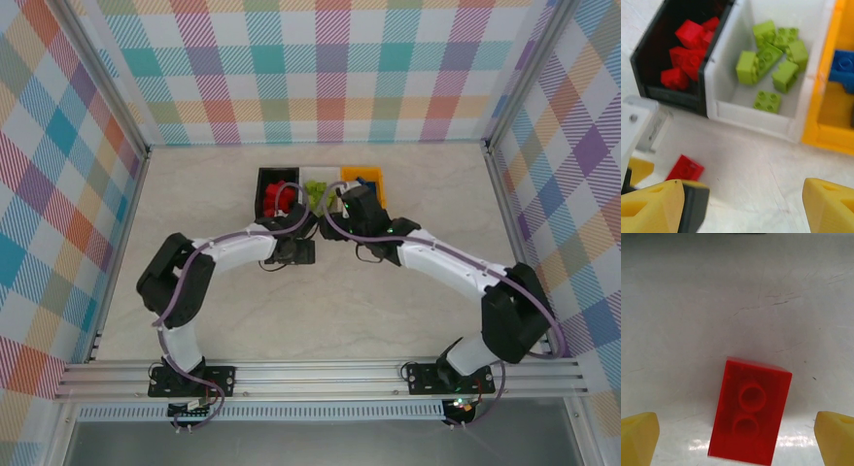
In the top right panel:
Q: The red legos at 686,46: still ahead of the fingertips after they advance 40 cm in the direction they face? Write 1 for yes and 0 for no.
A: 0
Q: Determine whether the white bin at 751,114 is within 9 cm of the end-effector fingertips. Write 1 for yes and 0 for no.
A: 0
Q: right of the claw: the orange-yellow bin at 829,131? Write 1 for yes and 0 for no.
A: 1
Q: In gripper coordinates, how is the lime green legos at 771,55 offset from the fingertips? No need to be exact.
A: Right 4 cm, up 3 cm, forward 23 cm.
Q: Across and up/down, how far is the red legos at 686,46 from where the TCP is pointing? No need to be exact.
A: Left 9 cm, up 4 cm.
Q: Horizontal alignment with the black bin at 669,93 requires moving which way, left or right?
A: Left.
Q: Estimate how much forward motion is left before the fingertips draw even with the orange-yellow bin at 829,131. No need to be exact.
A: Roughly 10 cm.
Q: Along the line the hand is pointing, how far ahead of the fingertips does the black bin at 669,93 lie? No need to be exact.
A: Roughly 19 cm.
